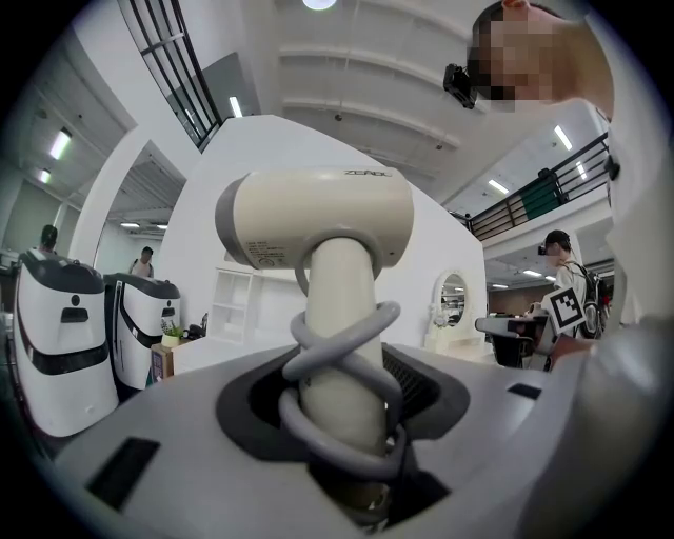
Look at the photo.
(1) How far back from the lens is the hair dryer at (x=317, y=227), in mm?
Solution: That's 105 mm.
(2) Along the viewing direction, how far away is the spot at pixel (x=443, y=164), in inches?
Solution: Looks like 177.0 in.
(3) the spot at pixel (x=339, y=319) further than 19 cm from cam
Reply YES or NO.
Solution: NO
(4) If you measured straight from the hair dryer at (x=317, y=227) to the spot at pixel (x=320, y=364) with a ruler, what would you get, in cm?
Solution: Estimated: 8.3 cm.
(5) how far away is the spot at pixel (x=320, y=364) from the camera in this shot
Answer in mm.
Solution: Close to 73 mm.
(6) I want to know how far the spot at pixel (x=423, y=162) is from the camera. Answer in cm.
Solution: It's roughly 456.8 cm from the lens.
